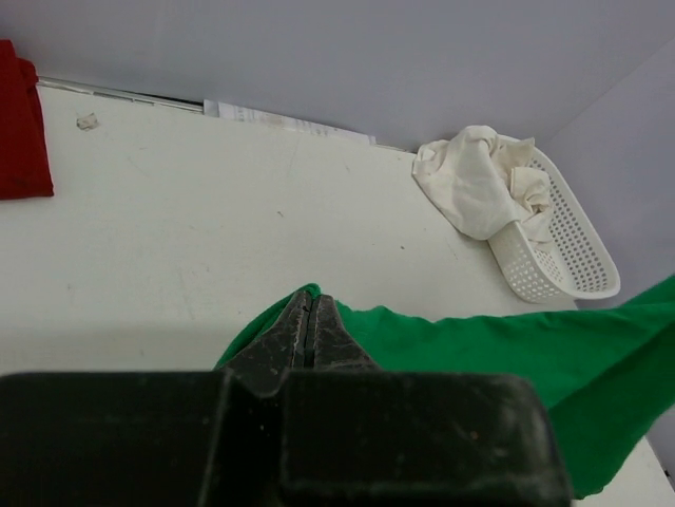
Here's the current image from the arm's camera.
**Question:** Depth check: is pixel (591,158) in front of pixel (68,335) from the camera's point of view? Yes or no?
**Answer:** No

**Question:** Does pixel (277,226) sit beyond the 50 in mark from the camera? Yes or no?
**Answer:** No

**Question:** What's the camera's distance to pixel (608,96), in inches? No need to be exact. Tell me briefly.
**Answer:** The camera sees pixel (608,96) at a depth of 32 in.

